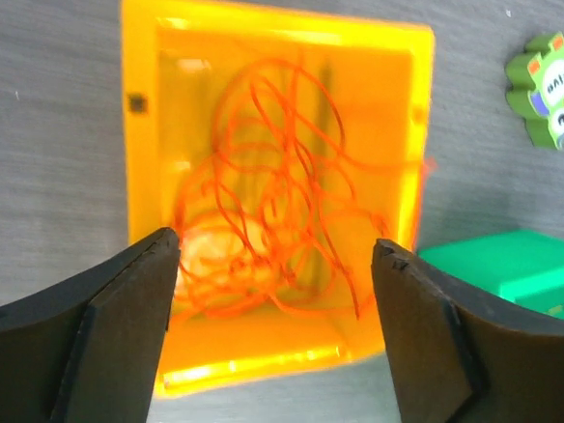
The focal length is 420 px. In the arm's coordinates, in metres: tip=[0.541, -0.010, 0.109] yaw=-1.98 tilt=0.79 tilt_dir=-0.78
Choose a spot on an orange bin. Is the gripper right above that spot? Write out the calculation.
Orange bin: pixel (277, 95)
Where the gripper would land: (221, 203)
Offset right in the picture: about 0.031 m
Offset up in the picture: about 0.058 m
Picture right, in the arm's axes = (cos(yaw), sin(yaw)) = (cos(-1.98), sin(-1.98)) = (-0.398, -0.917)
Picture up, in the arm's axes = (-sin(yaw), cos(yaw)) = (0.917, -0.398)
Move = offset right * picture right + offset up * picture up = 0.031 * (-0.398, -0.917) + 0.058 * (0.917, -0.398) = (0.041, -0.052) m
Goal = tip + move = (0.541, -0.010) + (0.041, -0.052) = (0.582, -0.062) m
Distance to move = sqrt(0.041^2 + (-0.052)^2) = 0.066 m
Lined up (within 0.02 m)? 0.066 >= 0.02, so no
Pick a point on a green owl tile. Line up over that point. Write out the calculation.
Green owl tile: pixel (550, 97)
Where the gripper would land: (221, 203)
Offset right in the picture: about 0.223 m
Offset up in the picture: about 0.063 m
Picture right, in the arm's axes = (cos(yaw), sin(yaw)) = (cos(-1.98), sin(-1.98)) = (-0.398, -0.917)
Picture up, in the arm's axes = (-sin(yaw), cos(yaw)) = (0.917, -0.398)
Move = offset right * picture right + offset up * picture up = 0.223 * (-0.398, -0.917) + 0.063 * (0.917, -0.398) = (-0.031, -0.230) m
Goal = tip + move = (0.541, -0.010) + (-0.031, -0.230) = (0.510, -0.240) m
Distance to move = sqrt((-0.031)^2 + (-0.230)^2) = 0.232 m
Lined up to begin with (within 0.02 m)? 0.232 >= 0.02, so no
